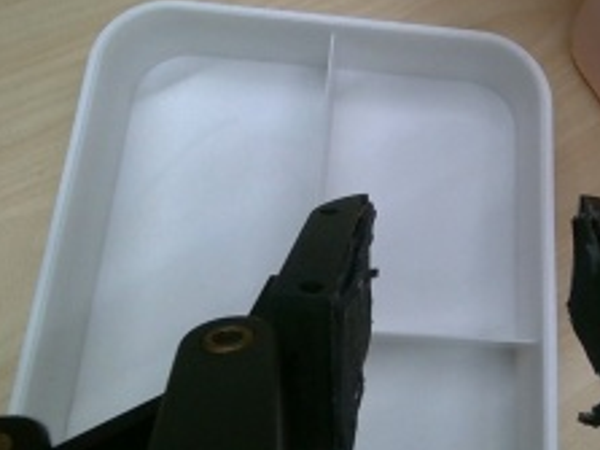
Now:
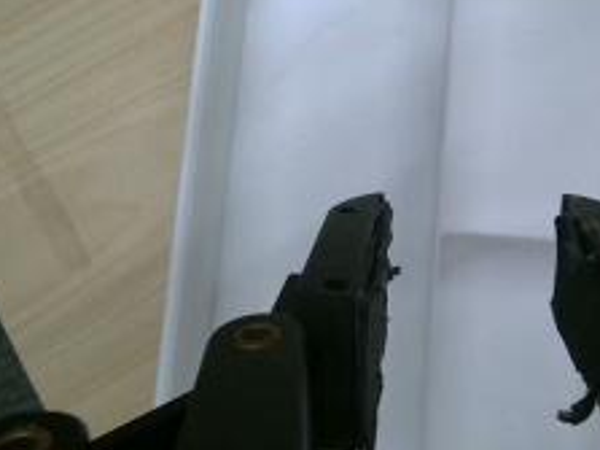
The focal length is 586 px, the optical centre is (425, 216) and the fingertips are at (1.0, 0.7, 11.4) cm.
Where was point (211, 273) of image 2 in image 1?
[69, 377]
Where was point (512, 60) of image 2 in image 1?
[384, 169]
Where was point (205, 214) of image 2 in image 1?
[66, 314]
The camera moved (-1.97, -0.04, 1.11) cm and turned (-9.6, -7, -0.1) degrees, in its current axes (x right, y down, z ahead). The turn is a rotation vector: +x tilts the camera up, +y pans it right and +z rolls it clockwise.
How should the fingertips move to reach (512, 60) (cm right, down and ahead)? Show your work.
Same point in image 1: (384, 169)
Lens distortion: small
Without the rotation = (384, 169) rotated by (9.6, 7, 0.1) degrees = (456, 68)
Parallax in x = 456 - 512 = -56 px
Pixels from centre = 456 - 425 = 31 px
Depth = (focal length * move right - pixels from centre * move ahead) / parallax = (586 * (-1.97) - 31 * 1.11) / (-56) = (-1154.42 - 34.41) / (-56) = -1188.83 / (-56) = 21.2 cm
Right of the camera = (x - centre x) * depth / focal length = (512 - 425) * 21.2 / 586 = 3.1 cm
Down from the camera = (y - centre y) * depth / focal length = (60 - 216) * 21.2 / 586 = -5.6 cm
From the fingertips = (right, down, depth) - fingertips = (3.1, -5.6, 21.2) - (1.0, 0.7, 11.4) = (2.1, -6.3, 9.8) cm
Is that point where the fingertips would close? no
